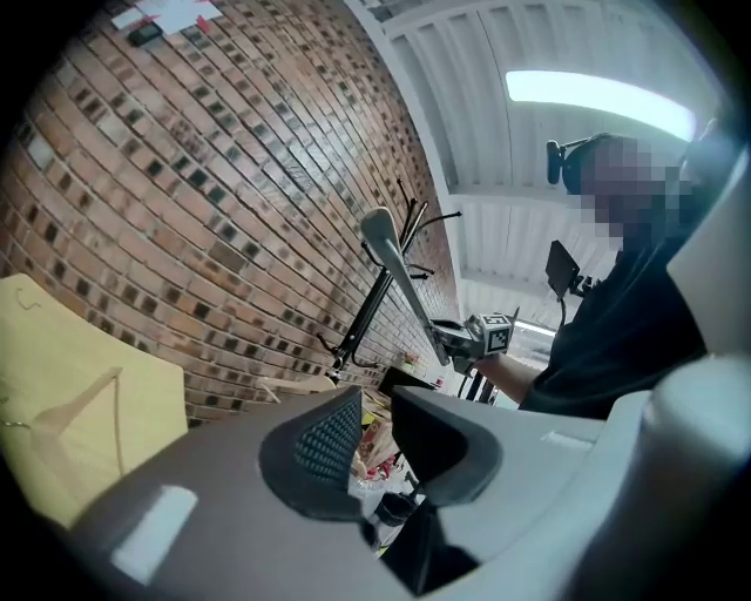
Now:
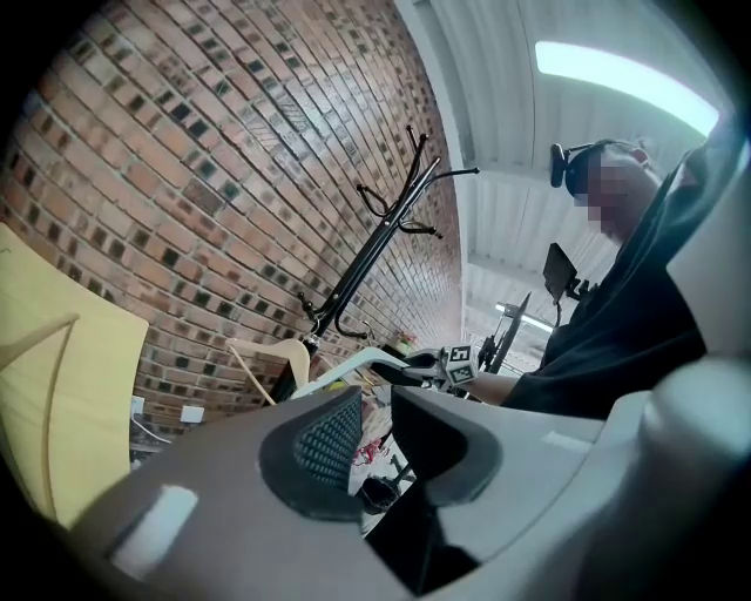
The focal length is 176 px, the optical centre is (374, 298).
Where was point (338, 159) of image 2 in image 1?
[339, 211]
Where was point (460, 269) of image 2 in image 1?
[454, 286]
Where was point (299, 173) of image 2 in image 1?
[308, 228]
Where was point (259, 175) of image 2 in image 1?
[275, 234]
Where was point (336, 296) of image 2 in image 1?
[352, 335]
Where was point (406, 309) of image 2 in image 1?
[407, 331]
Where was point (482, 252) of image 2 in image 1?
[474, 267]
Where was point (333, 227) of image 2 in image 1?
[340, 270]
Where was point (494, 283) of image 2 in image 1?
[489, 295]
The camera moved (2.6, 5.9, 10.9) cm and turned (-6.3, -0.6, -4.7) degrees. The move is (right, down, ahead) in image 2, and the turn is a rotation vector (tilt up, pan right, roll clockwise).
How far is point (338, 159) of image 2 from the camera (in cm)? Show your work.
Same point in image 1: (339, 211)
Lens distortion: too large to triangulate
Depth by eye ≈ 55.4 cm
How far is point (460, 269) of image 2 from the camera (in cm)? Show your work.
Same point in image 1: (454, 286)
Lens distortion: small
Corrected for the turn = (454, 286) rotated by (6.3, 0.6, 4.7) degrees = (459, 273)
Disparity in y = 273 - 269 = 4 px, too small to triangulate
Depth by eye ≈ 237.2 cm
